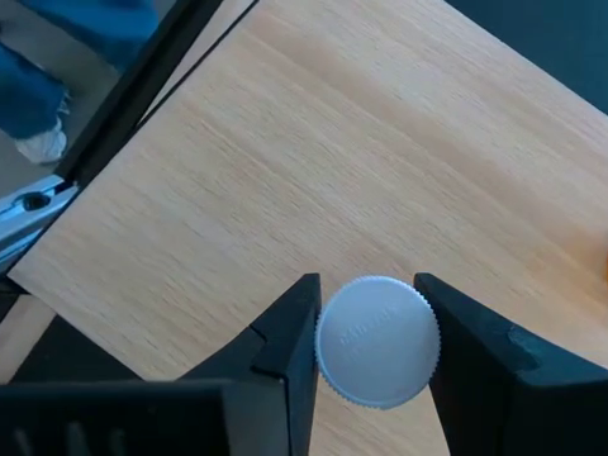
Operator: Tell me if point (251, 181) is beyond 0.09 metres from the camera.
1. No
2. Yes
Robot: 2. Yes
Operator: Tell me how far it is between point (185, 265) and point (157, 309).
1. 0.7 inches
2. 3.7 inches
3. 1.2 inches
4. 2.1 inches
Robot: 1. 0.7 inches
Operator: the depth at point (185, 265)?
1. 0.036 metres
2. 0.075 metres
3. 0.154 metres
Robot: 3. 0.154 metres
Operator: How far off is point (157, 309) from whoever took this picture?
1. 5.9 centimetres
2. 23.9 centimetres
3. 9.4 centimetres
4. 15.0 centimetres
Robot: 4. 15.0 centimetres
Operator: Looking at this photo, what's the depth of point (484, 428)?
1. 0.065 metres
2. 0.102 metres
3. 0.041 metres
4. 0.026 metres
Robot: 1. 0.065 metres
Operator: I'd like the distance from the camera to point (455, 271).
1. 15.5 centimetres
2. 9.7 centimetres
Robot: 1. 15.5 centimetres
